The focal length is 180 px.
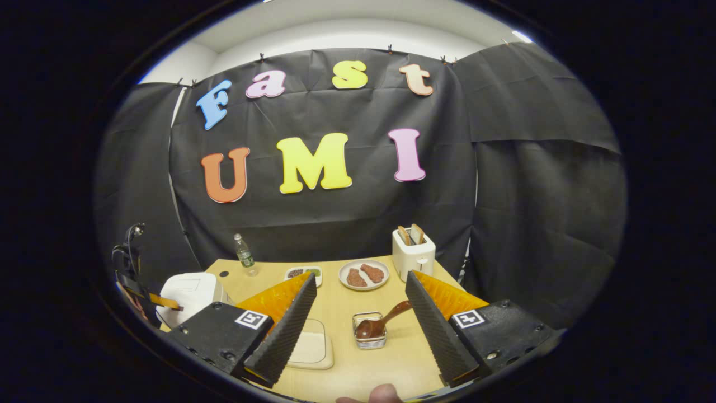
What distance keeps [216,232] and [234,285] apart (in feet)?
1.33

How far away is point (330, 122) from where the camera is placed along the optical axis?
2.678ft

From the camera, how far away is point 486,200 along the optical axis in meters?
0.86

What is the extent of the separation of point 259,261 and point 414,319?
83.5 cm

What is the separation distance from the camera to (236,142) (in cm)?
73.3

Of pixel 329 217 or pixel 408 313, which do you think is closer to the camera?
pixel 408 313

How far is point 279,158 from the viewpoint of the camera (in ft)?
2.63

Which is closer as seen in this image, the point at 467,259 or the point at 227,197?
the point at 227,197

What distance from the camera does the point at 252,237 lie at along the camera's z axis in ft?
2.68

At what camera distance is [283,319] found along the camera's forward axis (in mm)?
70

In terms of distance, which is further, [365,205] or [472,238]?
[472,238]

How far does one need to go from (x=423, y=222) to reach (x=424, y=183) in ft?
0.78

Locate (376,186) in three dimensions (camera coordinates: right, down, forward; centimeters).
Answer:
(8.6, -10.4, 87.3)

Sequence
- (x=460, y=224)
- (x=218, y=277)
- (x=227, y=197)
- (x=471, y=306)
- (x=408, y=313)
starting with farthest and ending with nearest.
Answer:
(x=460, y=224), (x=227, y=197), (x=218, y=277), (x=408, y=313), (x=471, y=306)

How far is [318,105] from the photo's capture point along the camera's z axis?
2.578 ft

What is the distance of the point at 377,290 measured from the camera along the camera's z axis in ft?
1.88

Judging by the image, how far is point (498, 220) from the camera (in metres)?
0.78

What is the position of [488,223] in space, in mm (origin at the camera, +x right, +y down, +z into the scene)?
(753, 120, 851)

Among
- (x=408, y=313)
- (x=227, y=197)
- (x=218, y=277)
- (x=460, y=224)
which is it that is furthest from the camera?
(x=460, y=224)

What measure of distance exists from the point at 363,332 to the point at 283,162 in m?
0.84

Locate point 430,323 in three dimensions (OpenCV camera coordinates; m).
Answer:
(0.041, 0.076, 0.076)

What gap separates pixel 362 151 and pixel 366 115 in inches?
9.28

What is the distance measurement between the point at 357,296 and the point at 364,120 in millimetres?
908
